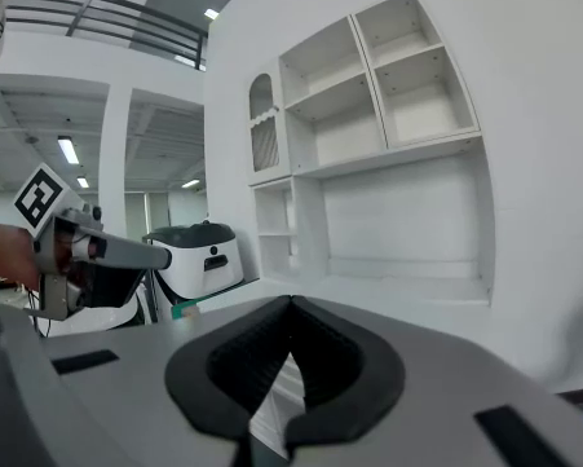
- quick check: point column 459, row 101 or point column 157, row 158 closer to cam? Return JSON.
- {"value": "point column 459, row 101"}
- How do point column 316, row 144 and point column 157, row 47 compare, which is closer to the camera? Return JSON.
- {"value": "point column 316, row 144"}
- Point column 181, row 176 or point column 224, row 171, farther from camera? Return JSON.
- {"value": "point column 181, row 176"}
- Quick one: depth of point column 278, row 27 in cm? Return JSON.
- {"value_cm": 97}
